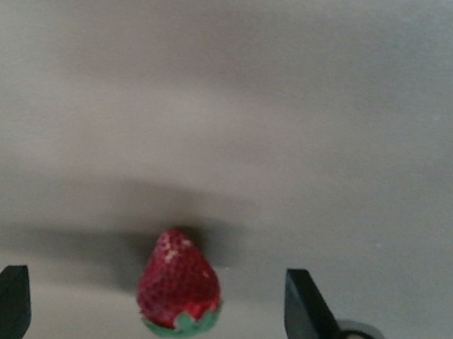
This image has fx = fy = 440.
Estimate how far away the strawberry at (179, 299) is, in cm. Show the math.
Real size ≈ 3.6 cm
Edge pixels: (179, 230), (179, 337)
Size in the image = 337 − 230 = 107 px
Depth = focal length × real size / size in the image = 440 × 3.6 / 107 = 14.8 cm
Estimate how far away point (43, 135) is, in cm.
15.3
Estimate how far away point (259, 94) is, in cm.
15.0
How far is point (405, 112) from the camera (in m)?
0.154
